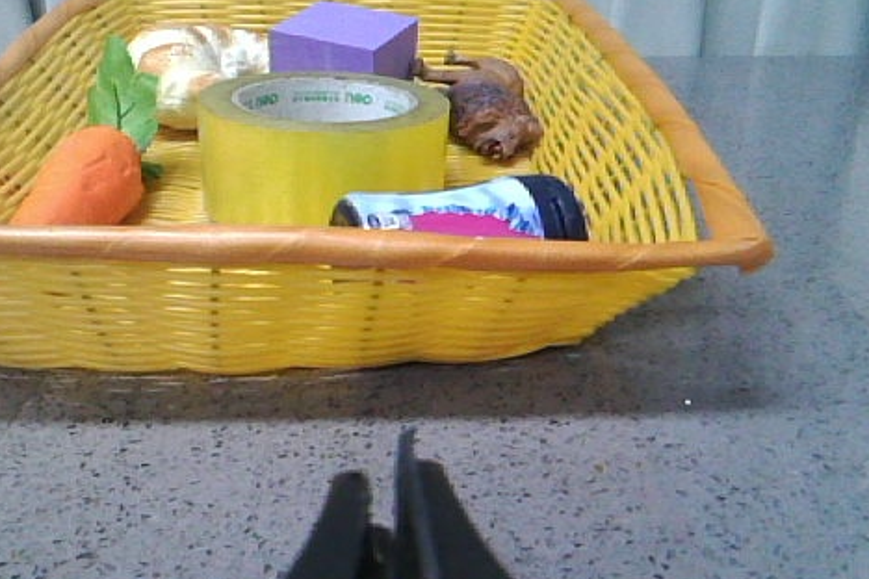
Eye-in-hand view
### To increase the gap between the toy carrot and the tape by moving only the toy carrot, do I sweep it left or right in the image?
left

### If this photo were placed immediately to the left of another photo, would the toy carrot be closer to the join than to this photo's outer edge?
no

### Tearing strips off a print of this image starting at its top, which of the toy carrot or the purple block at <342, 38> is torn away first?
the purple block

### In a list sorted by decreasing x-coordinate, would an object exactly at the image centre come after or before the yellow basket at <268, 303>?
before

